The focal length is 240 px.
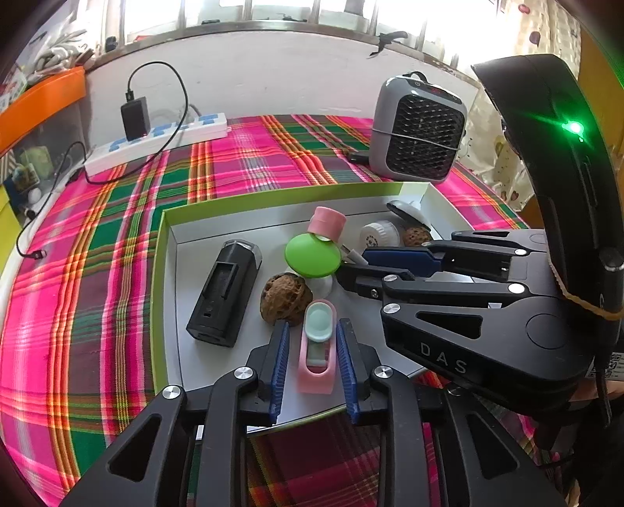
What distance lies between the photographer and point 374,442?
3.98 inches

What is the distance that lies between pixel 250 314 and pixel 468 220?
0.883 feet

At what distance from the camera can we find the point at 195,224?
162 millimetres

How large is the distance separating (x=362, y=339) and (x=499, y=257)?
0.09 metres

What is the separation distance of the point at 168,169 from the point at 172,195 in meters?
0.07

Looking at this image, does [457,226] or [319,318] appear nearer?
[319,318]

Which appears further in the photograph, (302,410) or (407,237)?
(407,237)

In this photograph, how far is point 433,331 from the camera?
0.231ft

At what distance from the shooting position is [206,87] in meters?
0.36

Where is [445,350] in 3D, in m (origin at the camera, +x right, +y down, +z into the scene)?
(0.043, 0.027, 0.065)

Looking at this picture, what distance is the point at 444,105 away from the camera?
0.629ft

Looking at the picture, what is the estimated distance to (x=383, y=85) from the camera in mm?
200

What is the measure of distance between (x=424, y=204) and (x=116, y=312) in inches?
11.36

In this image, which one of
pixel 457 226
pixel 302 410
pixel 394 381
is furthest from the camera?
pixel 457 226

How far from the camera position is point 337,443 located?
3.94 inches

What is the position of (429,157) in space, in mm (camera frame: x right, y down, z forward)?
(141, -129, 241)

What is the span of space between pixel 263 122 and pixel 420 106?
289 mm

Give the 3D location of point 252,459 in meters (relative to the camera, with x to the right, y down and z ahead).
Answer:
(-0.030, 0.098, 0.090)

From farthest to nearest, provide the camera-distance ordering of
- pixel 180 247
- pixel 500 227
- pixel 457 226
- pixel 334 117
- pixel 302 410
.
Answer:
pixel 334 117 > pixel 500 227 > pixel 457 226 > pixel 180 247 > pixel 302 410

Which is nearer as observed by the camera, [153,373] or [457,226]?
[153,373]

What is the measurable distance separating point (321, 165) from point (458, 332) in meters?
0.25

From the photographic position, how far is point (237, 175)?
244 mm

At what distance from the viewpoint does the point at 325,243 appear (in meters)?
0.14
